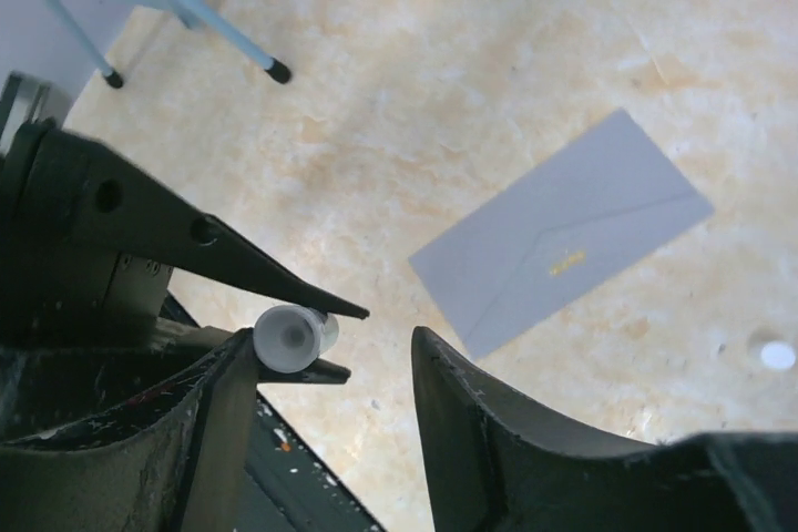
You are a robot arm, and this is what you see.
Where along the depth axis is the grey envelope @ (603, 204), counting from the camera?
39.7 centimeters

how long the grey envelope @ (603, 204) in real life
22.1 centimeters

From this photo, how wide is the grey envelope @ (603, 204)?
11.2 centimeters

